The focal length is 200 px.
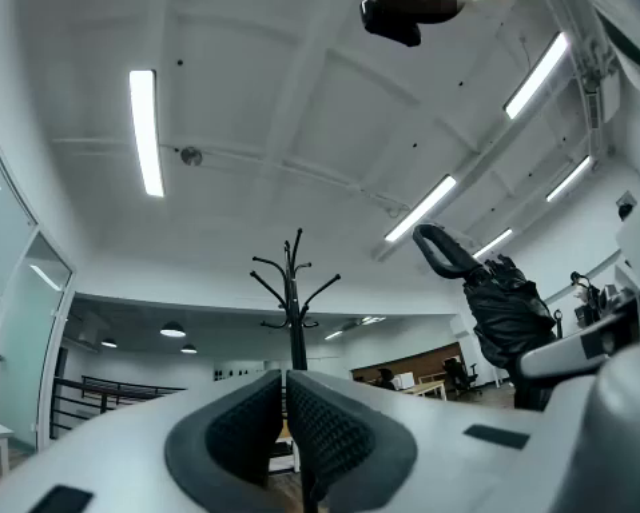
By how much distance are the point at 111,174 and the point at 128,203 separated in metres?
0.56

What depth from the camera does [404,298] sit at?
4.43m

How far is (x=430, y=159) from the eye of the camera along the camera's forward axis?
3.04 meters

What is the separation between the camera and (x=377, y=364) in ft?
20.28

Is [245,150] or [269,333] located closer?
[245,150]

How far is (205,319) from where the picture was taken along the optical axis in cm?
503.2

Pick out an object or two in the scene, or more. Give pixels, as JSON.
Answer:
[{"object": "umbrella", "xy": [507, 314]}, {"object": "coat rack", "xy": [290, 289]}]

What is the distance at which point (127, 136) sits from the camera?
4.621 feet

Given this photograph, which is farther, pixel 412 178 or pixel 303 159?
pixel 412 178

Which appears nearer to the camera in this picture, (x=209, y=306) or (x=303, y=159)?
(x=209, y=306)

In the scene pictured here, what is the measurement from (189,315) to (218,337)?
1.31 metres

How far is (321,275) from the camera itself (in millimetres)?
3650

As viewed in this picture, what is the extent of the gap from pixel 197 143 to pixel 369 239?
3.56 m

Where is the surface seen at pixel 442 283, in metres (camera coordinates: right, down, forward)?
(3.644, 0.751, 5.646)

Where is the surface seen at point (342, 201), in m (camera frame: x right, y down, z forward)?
(0.394, -0.937, 3.412)

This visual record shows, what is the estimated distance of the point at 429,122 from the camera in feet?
8.29

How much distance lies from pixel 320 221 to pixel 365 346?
16.049ft

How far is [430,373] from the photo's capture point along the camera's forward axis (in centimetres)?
521.1
